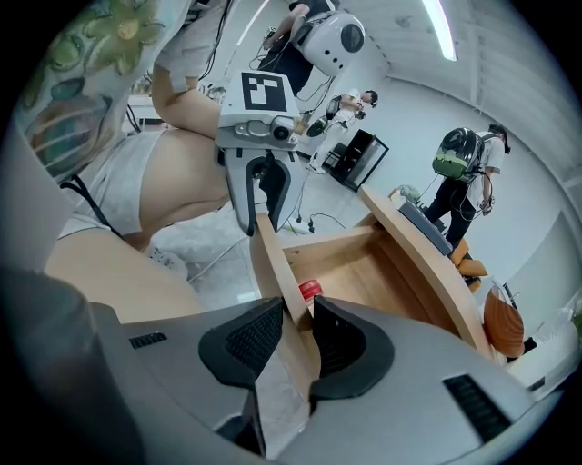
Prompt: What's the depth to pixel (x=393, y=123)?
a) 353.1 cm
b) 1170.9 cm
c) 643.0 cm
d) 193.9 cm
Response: d

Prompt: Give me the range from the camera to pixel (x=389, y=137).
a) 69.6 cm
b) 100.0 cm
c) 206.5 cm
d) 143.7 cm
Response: c

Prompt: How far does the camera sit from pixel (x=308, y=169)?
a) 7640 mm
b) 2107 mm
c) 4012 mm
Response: b

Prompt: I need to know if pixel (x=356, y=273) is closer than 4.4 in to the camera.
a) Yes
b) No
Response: b

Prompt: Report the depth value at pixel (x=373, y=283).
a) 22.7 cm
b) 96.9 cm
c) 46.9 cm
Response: a

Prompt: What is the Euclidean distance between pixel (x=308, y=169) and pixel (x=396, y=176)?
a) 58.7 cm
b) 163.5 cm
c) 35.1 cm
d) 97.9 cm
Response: b

